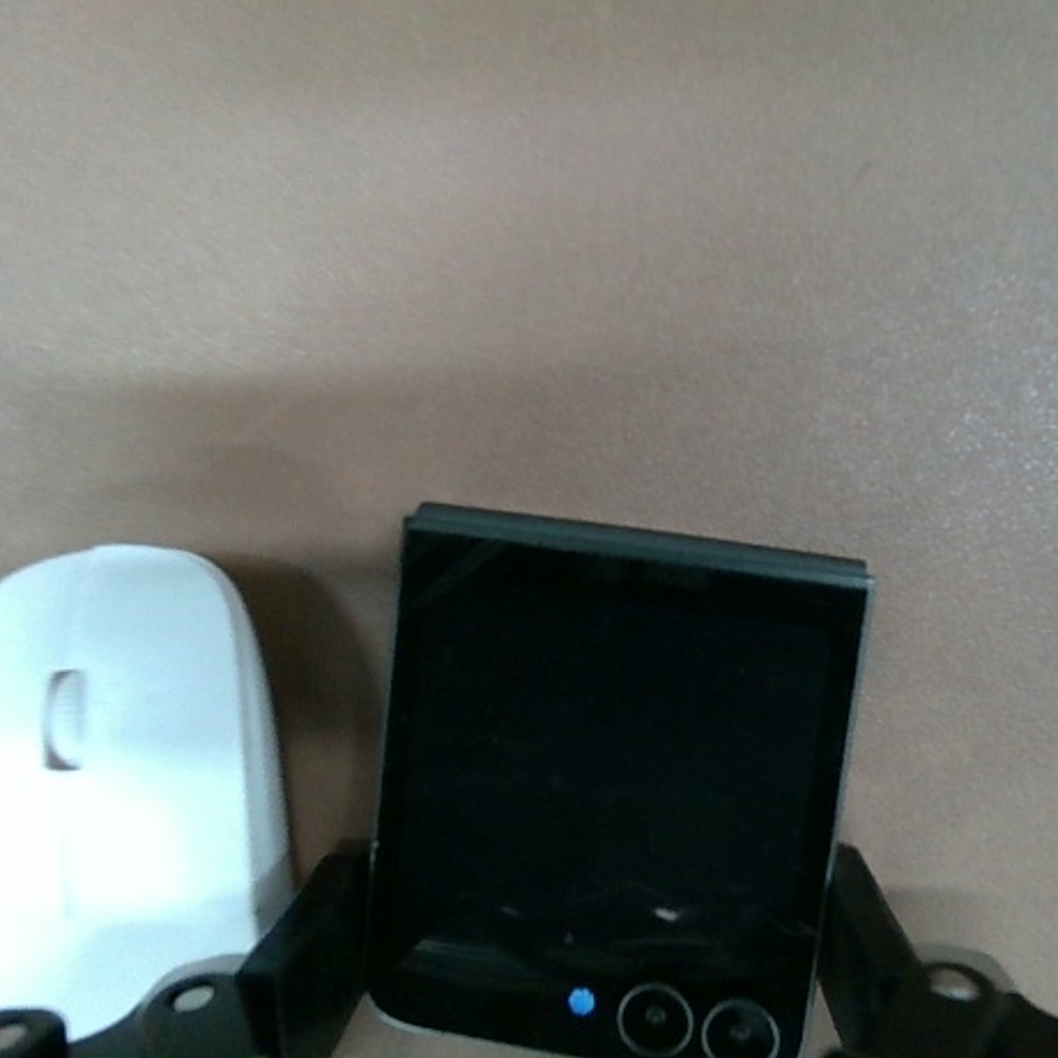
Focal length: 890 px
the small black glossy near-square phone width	2.7 in
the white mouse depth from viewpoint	5.2 in
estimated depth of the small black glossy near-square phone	5.2 in
